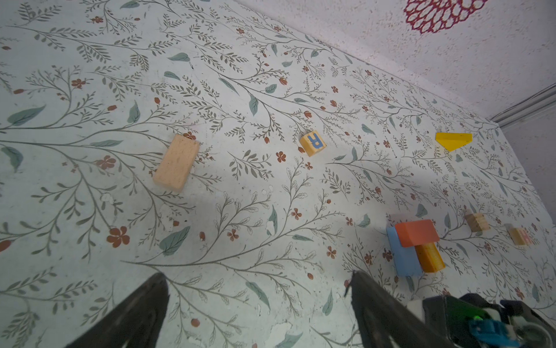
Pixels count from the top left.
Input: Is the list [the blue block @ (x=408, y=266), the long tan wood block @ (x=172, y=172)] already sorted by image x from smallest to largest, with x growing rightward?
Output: No.
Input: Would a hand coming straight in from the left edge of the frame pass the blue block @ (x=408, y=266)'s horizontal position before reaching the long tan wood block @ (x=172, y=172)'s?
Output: No.
